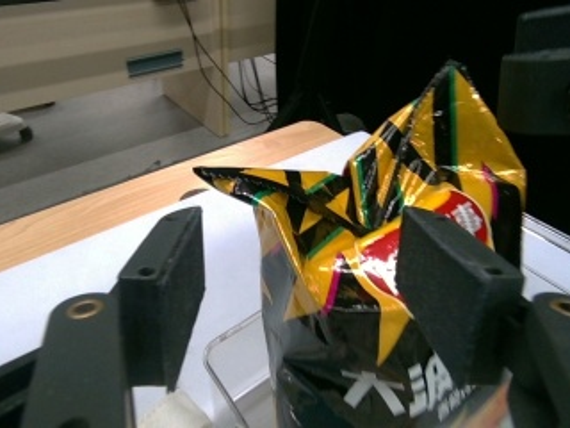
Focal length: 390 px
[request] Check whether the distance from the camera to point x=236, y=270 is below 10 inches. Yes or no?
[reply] no
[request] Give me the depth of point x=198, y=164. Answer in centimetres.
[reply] 48.7 centimetres
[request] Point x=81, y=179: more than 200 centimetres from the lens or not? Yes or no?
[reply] no
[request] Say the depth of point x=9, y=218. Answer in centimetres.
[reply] 122.8 centimetres
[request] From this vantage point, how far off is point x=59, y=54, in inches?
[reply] 45.2 inches
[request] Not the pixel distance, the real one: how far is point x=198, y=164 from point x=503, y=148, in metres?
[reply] 0.377 metres
